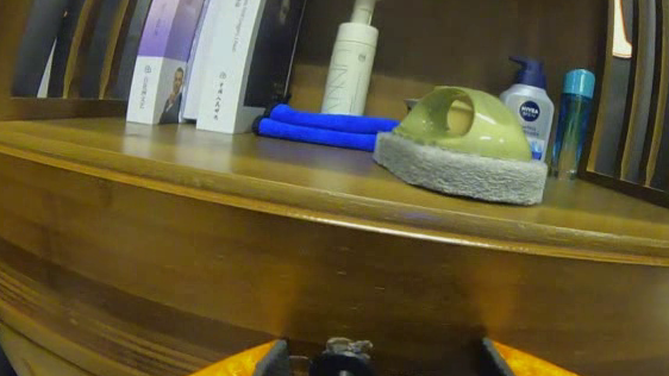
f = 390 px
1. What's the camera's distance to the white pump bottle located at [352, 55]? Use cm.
37 centimetres
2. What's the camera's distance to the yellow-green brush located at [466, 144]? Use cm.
17 centimetres
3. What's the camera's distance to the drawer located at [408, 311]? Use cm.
13 centimetres
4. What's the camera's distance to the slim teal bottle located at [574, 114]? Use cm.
36 centimetres
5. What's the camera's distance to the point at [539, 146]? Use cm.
36 centimetres
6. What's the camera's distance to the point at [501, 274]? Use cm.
13 centimetres
